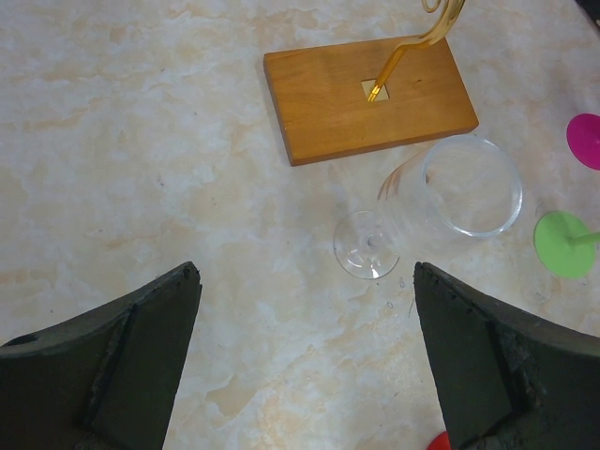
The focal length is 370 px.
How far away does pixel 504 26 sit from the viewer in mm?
463

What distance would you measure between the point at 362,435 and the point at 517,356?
0.293 meters

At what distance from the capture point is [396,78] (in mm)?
392

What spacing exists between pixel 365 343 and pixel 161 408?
257mm

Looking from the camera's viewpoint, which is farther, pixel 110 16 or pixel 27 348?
pixel 110 16

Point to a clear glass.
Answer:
(459,187)

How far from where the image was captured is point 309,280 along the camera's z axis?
1.138 feet

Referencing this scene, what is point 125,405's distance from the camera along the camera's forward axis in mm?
90

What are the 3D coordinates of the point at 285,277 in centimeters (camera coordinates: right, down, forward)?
(-1.8, 4.9, 34.4)

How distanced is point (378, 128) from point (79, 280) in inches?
12.36

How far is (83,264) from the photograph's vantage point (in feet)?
1.045

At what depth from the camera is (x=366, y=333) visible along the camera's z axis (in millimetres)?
344

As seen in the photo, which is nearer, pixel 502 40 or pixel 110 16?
pixel 110 16

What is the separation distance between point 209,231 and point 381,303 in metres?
0.177

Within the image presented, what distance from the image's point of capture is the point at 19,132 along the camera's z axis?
0.335 m

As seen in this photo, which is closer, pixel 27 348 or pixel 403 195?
pixel 27 348

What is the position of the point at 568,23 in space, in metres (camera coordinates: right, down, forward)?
(0.351, -0.268, 0.483)

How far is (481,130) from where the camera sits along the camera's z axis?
418mm
